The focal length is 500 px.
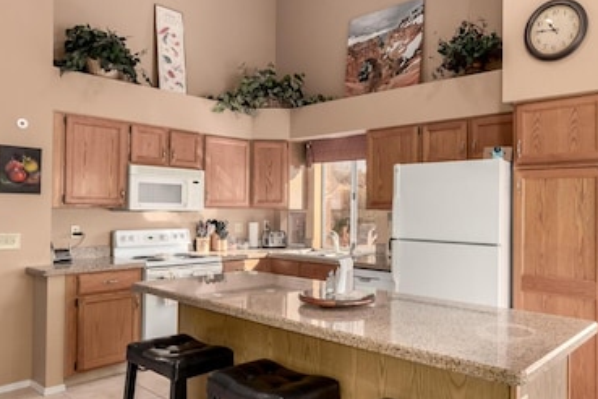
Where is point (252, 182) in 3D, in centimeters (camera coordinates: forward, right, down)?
(566, -51, -19)

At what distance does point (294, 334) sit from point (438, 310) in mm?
695

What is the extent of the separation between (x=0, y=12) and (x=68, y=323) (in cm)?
233

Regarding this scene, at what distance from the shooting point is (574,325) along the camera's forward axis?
6.37 feet

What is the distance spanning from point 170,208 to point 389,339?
355cm

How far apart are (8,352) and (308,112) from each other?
135 inches

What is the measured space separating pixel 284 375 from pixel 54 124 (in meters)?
3.05

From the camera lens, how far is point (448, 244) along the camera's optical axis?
11.8 ft

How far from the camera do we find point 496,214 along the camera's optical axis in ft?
11.1

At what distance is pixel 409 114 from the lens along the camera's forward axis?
4.49 m

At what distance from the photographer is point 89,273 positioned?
4.00 meters

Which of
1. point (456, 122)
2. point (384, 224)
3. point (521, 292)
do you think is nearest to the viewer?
point (521, 292)

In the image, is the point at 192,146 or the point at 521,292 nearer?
the point at 521,292

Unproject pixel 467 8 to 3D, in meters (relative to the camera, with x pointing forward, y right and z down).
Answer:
(4.49, 1.54, -1.73)

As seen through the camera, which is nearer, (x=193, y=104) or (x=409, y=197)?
(x=409, y=197)

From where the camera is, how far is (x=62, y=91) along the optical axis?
13.7 feet

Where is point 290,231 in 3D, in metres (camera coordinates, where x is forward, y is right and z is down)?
(5.97, -0.08, 0.37)

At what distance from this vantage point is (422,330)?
6.17ft

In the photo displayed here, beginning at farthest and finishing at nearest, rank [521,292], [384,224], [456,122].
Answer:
[384,224]
[456,122]
[521,292]

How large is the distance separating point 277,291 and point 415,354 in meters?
1.24

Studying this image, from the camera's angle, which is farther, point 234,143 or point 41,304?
point 234,143

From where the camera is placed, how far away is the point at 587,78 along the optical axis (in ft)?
10.3

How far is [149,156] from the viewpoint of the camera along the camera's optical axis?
4.81 m
